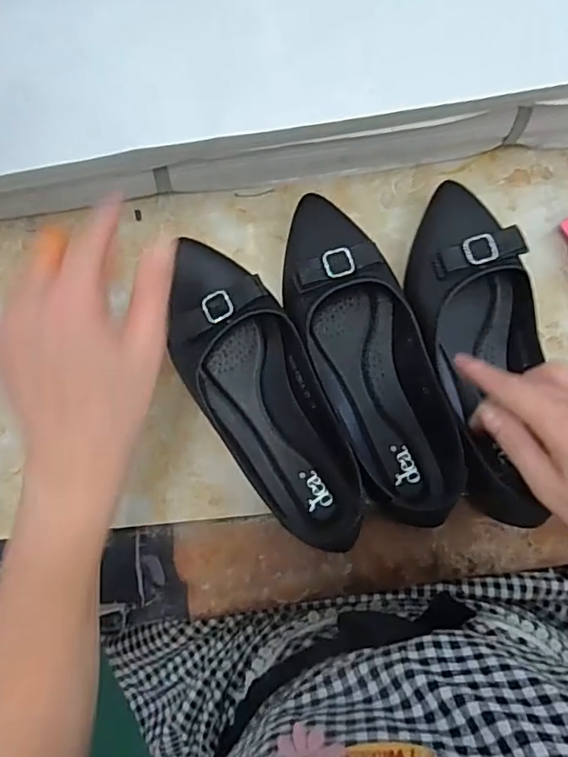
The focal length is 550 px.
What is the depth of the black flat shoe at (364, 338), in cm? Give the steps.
Edges: (300, 199), (446, 519)
Real span across the view ≈ 25.7 cm
Span in pixels = √((446 - 300)² + (519 - 199)²) = 352 px
Depth = focal length × real span / span in pixels = 550 × 25.7 / 352 = 40.2 cm
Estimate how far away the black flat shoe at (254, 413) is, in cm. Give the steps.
Edges: (175, 257), (357, 533)
Real span across the view ≈ 24.8 cm
Span in pixels = √((357 - 175)² + (533 - 257)²) = 331 px
Depth = focal length × real span / span in pixels = 550 × 24.8 / 331 = 41.2 cm
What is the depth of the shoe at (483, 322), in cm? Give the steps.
Edges: (454, 180), (506, 524)
Real span across the view ≈ 25.4 cm
Span in pixels = √((506 - 454)² + (524 - 180)²) = 348 px
Depth = focal length × real span / span in pixels = 550 × 25.4 / 348 = 40.1 cm
